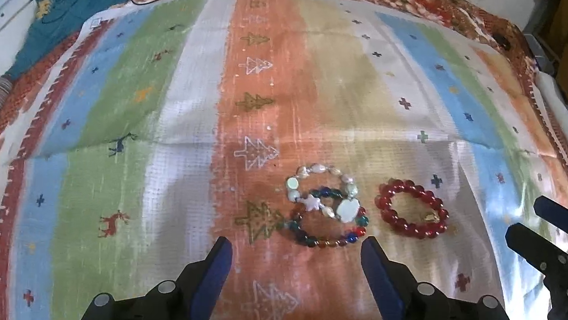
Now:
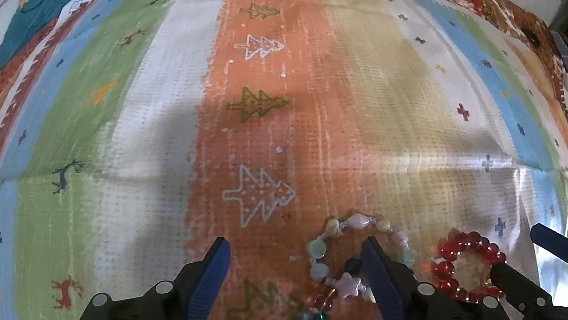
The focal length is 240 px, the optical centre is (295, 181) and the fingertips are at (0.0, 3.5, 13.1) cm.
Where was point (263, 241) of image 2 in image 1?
[259, 179]
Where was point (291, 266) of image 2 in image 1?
[276, 194]
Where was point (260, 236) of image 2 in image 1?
[257, 176]
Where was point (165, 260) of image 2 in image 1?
[196, 191]
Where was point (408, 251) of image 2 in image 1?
[353, 186]
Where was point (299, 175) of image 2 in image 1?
[281, 142]
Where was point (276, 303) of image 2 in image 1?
[266, 214]
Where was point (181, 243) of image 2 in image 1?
[207, 180]
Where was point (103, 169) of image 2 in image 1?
[153, 138]
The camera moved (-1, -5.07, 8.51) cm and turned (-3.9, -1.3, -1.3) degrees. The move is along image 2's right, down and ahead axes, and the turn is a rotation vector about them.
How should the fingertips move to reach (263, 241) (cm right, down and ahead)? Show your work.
Match in image 1: (259, 179)
Lens distortion: small
Without the rotation = (259, 179) rotated by (3.9, 1.3, 1.3) degrees = (265, 162)
Disparity in y = 162 - 241 = -79 px
Pixels from centre = 162 - 181 = -19 px
Depth = (focal length * move down - pixels from centre * move ahead) / disparity = (240 * (-5.07) - (-19) * 8.51) / (-79) = (-1216.8 - (-161.69)) / (-79) = -1055.11 / (-79) = 13.4 cm
Right of the camera = (x - centre x) * depth / focal length = (263 - 295) * 13.4 / 240 = -1.8 cm
Down from the camera = (y - centre y) * depth / focal length = (241 - 181) * 13.4 / 240 = 3.4 cm
Offset = (right, down, depth) - fingertips = (-1.8, 3.4, 13.4) - (0.0, 3.5, 13.1) = (-1.8, -0.1, 0.3) cm
Between the fingers? yes
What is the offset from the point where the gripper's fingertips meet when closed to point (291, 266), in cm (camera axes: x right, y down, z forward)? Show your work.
Match in image 1: (276, 194)
Lens distortion: small
Without the rotation = (276, 194) rotated by (3.9, 1.3, 1.3) degrees = (281, 177)
Disparity in y = 177 - 266 = -89 px
Pixels from centre = 177 - 181 = -4 px
Depth = (focal length * move down - pixels from centre * move ahead) / disparity = (240 * (-5.07) - (-4) * 8.51) / (-89) = (-1216.8 - (-34.04)) / (-89) = -1182.76 / (-89) = 13.3 cm
Right of the camera: about -0.2 cm
Down from the camera: about 5.0 cm
Offset = (right, down, depth) - fingertips = (-0.2, 5.0, 13.3) - (0.0, 3.5, 13.1) = (-0.2, 1.5, 0.2) cm
Between the fingers? maybe
